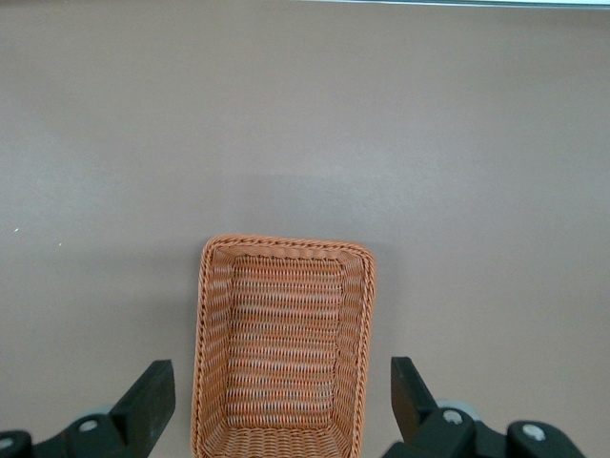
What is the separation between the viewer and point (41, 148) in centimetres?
56.1

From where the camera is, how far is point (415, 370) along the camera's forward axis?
0.441 ft

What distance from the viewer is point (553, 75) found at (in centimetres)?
56.9

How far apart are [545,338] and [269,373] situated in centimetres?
44.4

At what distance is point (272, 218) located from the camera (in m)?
0.571

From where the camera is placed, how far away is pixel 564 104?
1.873ft

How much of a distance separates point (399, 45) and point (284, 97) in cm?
19.5

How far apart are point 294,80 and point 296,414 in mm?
521

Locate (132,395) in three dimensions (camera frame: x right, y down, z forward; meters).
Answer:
(-0.057, 0.054, 0.119)

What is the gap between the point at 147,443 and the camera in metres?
0.123

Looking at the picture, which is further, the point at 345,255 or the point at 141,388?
the point at 345,255

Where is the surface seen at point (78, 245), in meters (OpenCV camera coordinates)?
(-0.355, 0.024, 0.568)

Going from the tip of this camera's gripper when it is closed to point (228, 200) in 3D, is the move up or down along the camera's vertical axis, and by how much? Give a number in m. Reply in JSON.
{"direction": "up", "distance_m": 0.105}

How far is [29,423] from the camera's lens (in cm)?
57.4

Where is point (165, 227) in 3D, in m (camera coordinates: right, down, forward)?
(-0.220, -0.005, 0.569)

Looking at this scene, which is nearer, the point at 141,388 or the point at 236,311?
the point at 141,388

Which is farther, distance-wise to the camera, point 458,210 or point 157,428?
point 458,210

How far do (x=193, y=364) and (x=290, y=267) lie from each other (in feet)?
0.708

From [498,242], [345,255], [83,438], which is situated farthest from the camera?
[498,242]

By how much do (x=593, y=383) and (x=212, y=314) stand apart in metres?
0.613

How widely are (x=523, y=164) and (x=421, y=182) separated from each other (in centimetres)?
16.4

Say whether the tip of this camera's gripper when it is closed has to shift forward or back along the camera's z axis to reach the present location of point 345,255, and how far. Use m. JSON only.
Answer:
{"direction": "forward", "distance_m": 0.379}

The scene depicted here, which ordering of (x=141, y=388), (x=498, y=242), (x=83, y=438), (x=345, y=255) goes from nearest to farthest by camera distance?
(x=83, y=438), (x=141, y=388), (x=345, y=255), (x=498, y=242)

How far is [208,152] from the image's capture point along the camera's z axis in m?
0.566

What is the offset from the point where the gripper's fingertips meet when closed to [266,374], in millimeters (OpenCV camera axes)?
(-53, 166, 412)

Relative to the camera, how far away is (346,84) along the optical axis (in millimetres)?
565

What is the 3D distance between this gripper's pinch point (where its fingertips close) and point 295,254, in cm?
39.4
